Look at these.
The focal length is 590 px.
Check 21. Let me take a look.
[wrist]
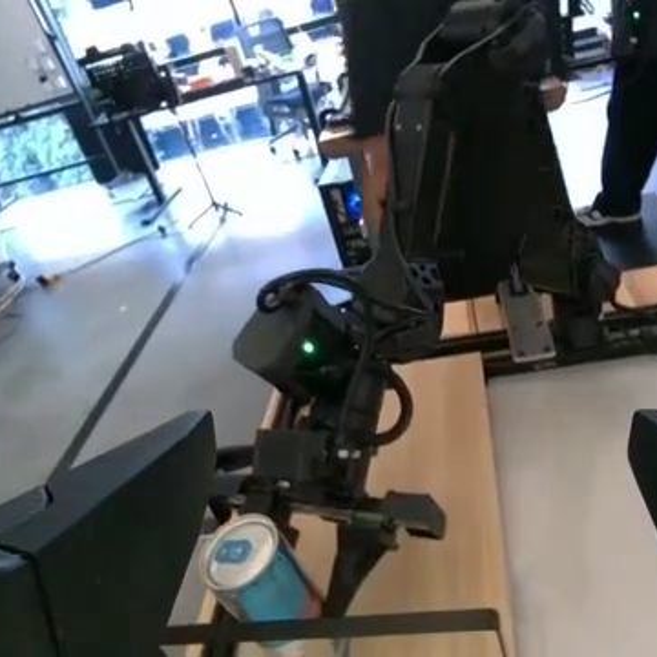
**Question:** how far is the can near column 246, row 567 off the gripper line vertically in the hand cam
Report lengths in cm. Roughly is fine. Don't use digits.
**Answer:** Down twenty centimetres.

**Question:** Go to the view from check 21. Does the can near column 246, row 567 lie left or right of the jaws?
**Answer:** Left.

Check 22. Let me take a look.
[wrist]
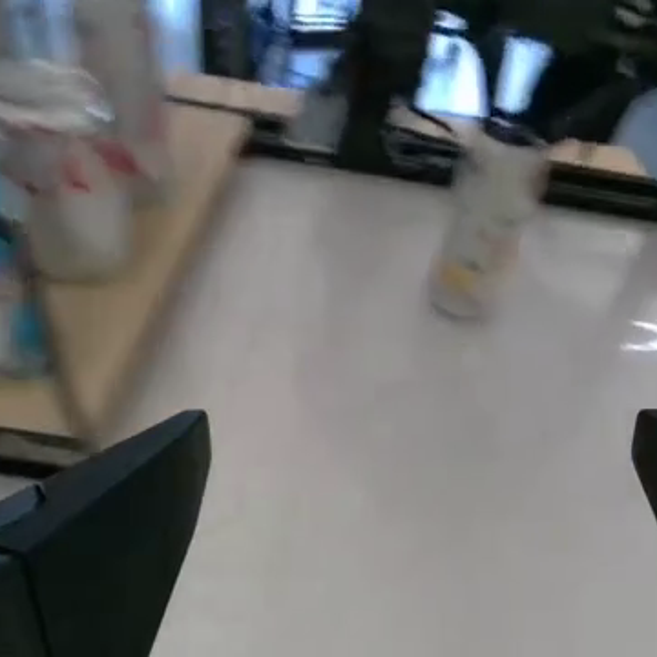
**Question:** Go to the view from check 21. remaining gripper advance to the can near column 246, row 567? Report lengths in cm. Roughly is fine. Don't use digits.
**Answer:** Nineteen centimetres.

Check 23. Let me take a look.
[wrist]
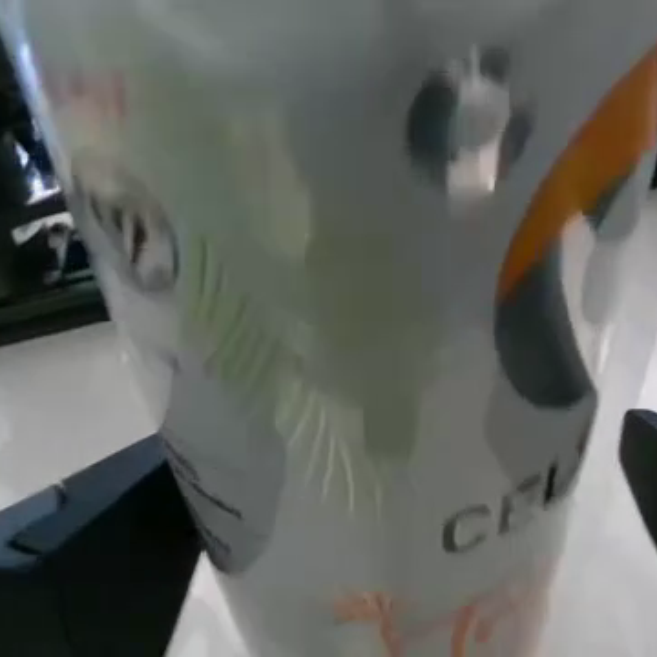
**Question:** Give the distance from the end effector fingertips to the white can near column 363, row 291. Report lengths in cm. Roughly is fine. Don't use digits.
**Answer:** Six centimetres.

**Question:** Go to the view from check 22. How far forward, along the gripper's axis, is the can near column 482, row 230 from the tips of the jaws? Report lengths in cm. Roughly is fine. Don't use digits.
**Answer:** Thirty-five centimetres.

